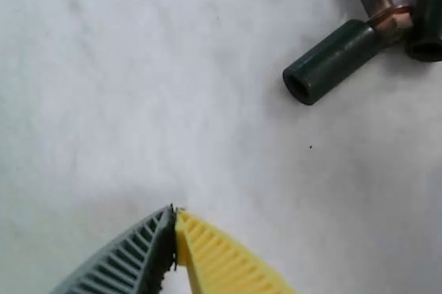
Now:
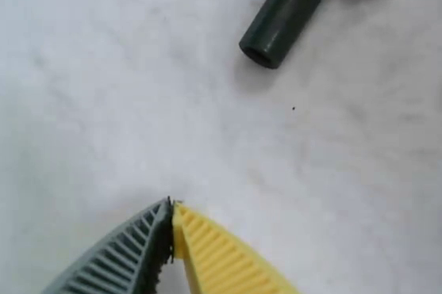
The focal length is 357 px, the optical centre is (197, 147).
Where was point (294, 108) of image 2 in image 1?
[311, 146]
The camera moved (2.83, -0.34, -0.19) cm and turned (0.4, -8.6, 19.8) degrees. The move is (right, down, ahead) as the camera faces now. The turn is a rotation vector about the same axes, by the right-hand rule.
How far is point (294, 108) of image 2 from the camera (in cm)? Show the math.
Match in image 1: (311, 146)
Lens distortion: small
With the camera's turn undone = (311, 146) rotated by (-0.4, 8.6, -19.8) degrees = (365, 98)
Disparity in x = 365 - 294 = 71 px
Pixels from centre = 365 - 197 = 168 px
Depth = (focal length * move right - pixels from centre * move ahead) / disparity = (357 * 2.83 - 168 * (-0.19)) / 71 = (1010.31 - (-31.92)) / 71 = 1042.23 / 71 = 14.7 cm
